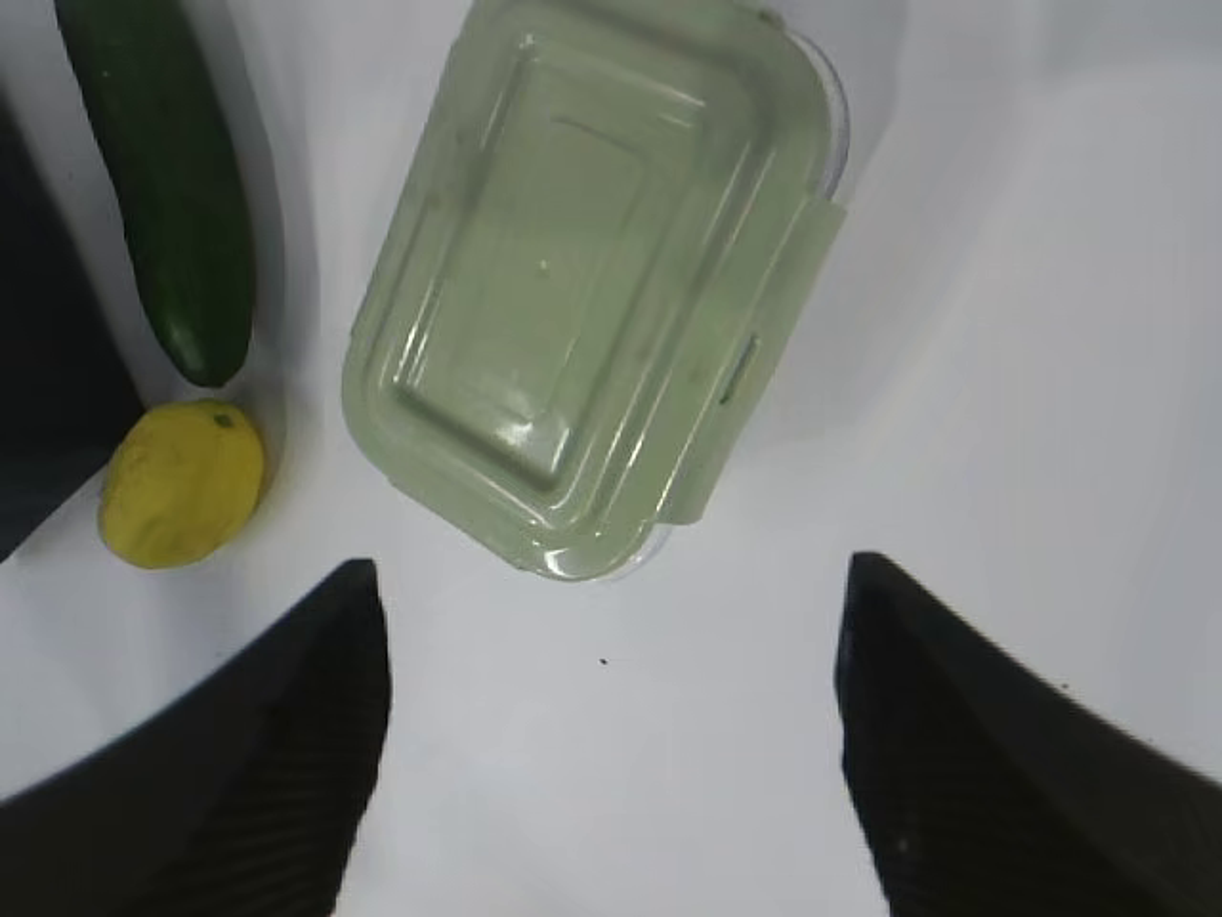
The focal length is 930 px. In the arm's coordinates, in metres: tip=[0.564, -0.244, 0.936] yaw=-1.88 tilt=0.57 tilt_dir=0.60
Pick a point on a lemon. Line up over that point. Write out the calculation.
Lemon: at (184, 476)
Spot straight below the gripper: (844, 475)
Offset right in the image: about -0.209 m
Offset up in the image: about -0.008 m
Image right, in the arm's axes = (cos(yaw), sin(yaw)) = (cos(-1.88), sin(-1.88)) = (-0.304, -0.953)
Image up, in the arm's axes = (-sin(yaw), cos(yaw)) = (0.953, -0.304)
Move = offset right * image right + offset up * image up = -0.209 * (-0.304, -0.953) + (-0.008) * (0.953, -0.304) = (0.056, 0.202) m
Goal = tip + move = (0.564, -0.244) + (0.056, 0.202) = (0.620, -0.042) m
Distance to move = sqrt(0.056^2 + 0.202^2) = 0.210 m
Already lined up (within 0.02 m)? 0.210 >= 0.02, so no
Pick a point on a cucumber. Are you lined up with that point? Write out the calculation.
Cucumber: at (134, 48)
Spot straight below the gripper: (844, 475)
Offset right in the image: about -0.230 m
Offset up in the image: about 0.133 m
Image right, in the arm's axes = (cos(yaw), sin(yaw)) = (cos(-1.88), sin(-1.88)) = (-0.304, -0.953)
Image up, in the arm's axes = (-sin(yaw), cos(yaw)) = (0.953, -0.304)
Move = offset right * image right + offset up * image up = -0.230 * (-0.304, -0.953) + 0.133 * (0.953, -0.304) = (0.197, 0.179) m
Goal = tip + move = (0.564, -0.244) + (0.197, 0.179) = (0.761, -0.065) m
Distance to move = sqrt(0.197^2 + 0.179^2) = 0.266 m
Lined up (within 0.02 m)? 0.266 >= 0.02, so no
